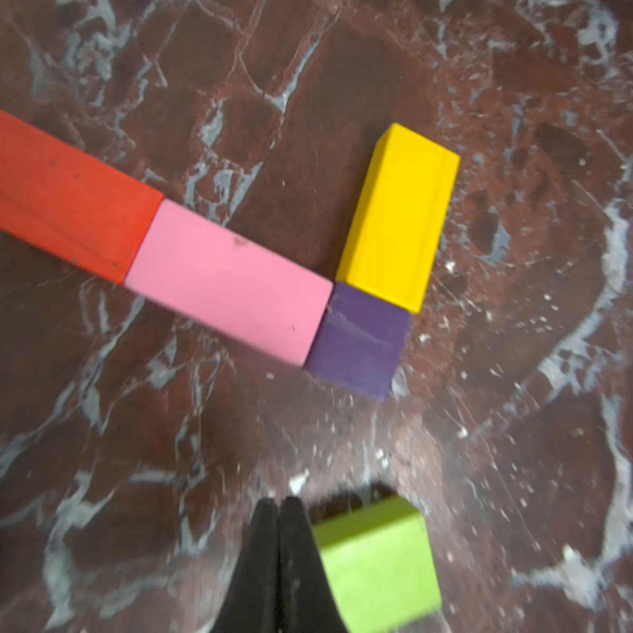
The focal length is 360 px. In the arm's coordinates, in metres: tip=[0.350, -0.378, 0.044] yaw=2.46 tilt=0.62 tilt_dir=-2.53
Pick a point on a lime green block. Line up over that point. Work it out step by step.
Lime green block: at (376, 564)
Spot straight below the gripper: (264, 481)
Offset right in the image ≈ 0.034 m
Offset up in the image ≈ -0.021 m
Image right, in the arm's axes = (cos(yaw), sin(yaw)) = (cos(2.46), sin(2.46)) = (-0.777, 0.630)
Image up, in the arm's axes = (-sin(yaw), cos(yaw)) = (-0.630, -0.777)
Move = offset right * image right + offset up * image up = 0.034 * (-0.777, 0.630) + (-0.021) * (-0.630, -0.777) = (-0.013, 0.038) m
New position = tip + move = (0.350, -0.378) + (-0.013, 0.038) = (0.337, -0.340) m
Length of the move = sqrt((-0.013)^2 + 0.038^2) = 0.040 m
Lined up before the move (within 0.02 m)? 0.040 >= 0.02, so no
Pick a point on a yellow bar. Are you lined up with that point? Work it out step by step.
Yellow bar: at (398, 214)
Spot straight below the gripper: (264, 481)
Offset right in the image ≈ 0.046 m
Offset up in the image ≈ 0.088 m
Image right, in the arm's axes = (cos(yaw), sin(yaw)) = (cos(2.46), sin(2.46)) = (-0.777, 0.630)
Image up, in the arm's axes = (-sin(yaw), cos(yaw)) = (-0.630, -0.777)
Move = offset right * image right + offset up * image up = 0.046 * (-0.777, 0.630) + 0.088 * (-0.630, -0.777) = (-0.091, -0.039) m
New position = tip + move = (0.350, -0.378) + (-0.091, -0.039) = (0.259, -0.417) m
Length of the move = sqrt((-0.091)^2 + (-0.039)^2) = 0.099 m
Lined up (within 0.02 m)? 0.099 >= 0.02, so no
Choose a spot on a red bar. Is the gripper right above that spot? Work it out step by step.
Red bar: at (39, 186)
Spot straight below the gripper: (264, 481)
Offset right in the image ≈ -0.069 m
Offset up in the image ≈ 0.087 m
Image right, in the arm's axes = (cos(yaw), sin(yaw)) = (cos(2.46), sin(2.46)) = (-0.777, 0.630)
Image up, in the arm's axes = (-sin(yaw), cos(yaw)) = (-0.630, -0.777)
Move = offset right * image right + offset up * image up = -0.069 * (-0.777, 0.630) + 0.087 * (-0.630, -0.777) = (-0.001, -0.111) m
New position = tip + move = (0.350, -0.378) + (-0.001, -0.111) = (0.349, -0.489) m
Length of the move = sqrt((-0.001)^2 + (-0.111)^2) = 0.111 m
Lined up (within 0.02 m)? 0.111 >= 0.02, so no
